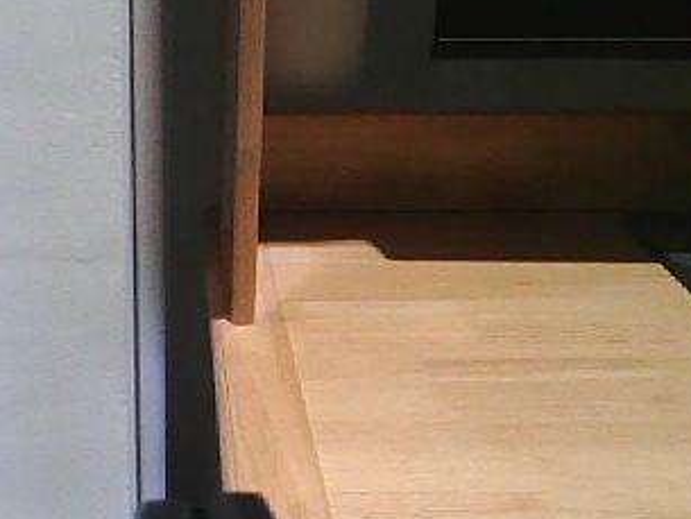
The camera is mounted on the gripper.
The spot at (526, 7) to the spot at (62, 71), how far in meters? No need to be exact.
Just about 0.29 m.
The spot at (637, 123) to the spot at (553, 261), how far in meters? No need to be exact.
Just about 0.16 m.
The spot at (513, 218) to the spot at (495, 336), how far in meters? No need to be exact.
Just about 0.23 m.
